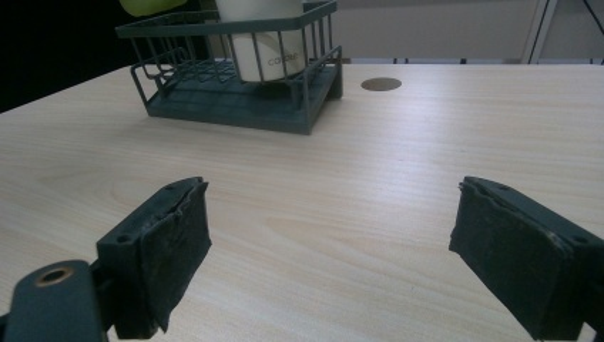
measured depth of the surface at (309, 267): 17 cm
viewer distance to the surface at (268, 314): 15 cm
the surface at (314, 247) depth estimate: 18 cm
